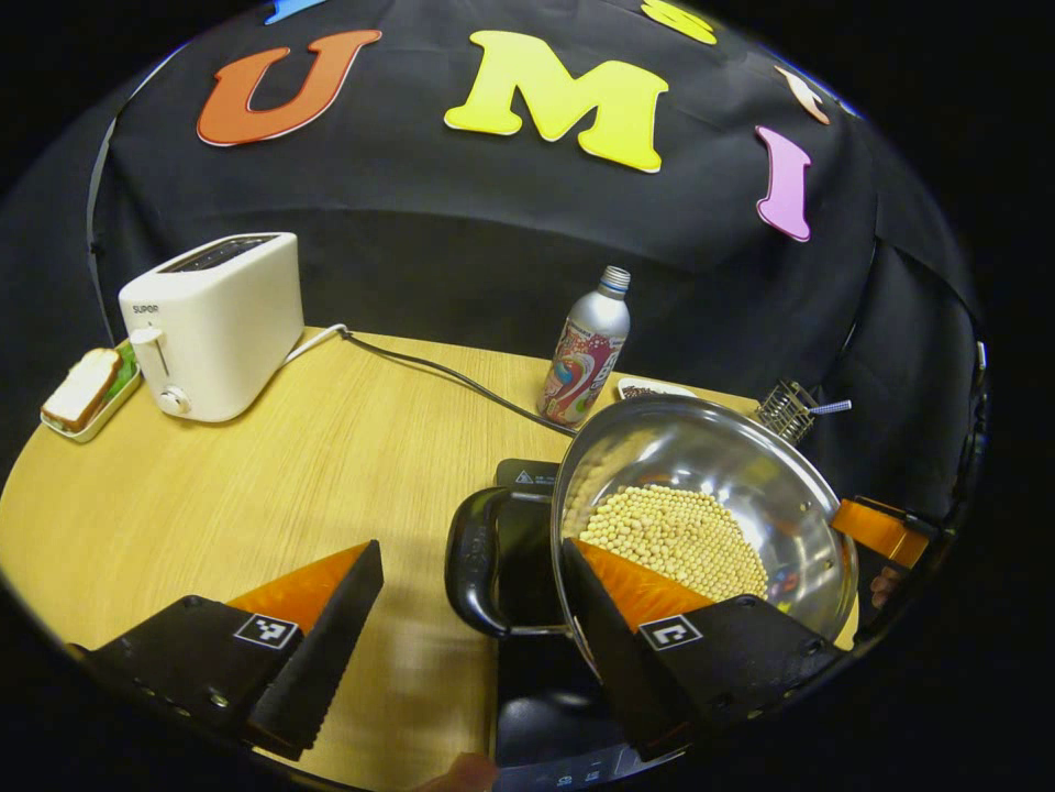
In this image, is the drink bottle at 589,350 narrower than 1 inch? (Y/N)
N
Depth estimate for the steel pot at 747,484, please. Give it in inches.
That's 8.7 inches.
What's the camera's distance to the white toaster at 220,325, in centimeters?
The camera is 22.4 centimeters from the white toaster at 220,325.
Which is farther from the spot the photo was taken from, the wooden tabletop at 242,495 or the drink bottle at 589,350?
I'd go with the drink bottle.
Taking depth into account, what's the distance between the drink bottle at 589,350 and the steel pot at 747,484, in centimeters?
That's roughly 19.4 centimeters.
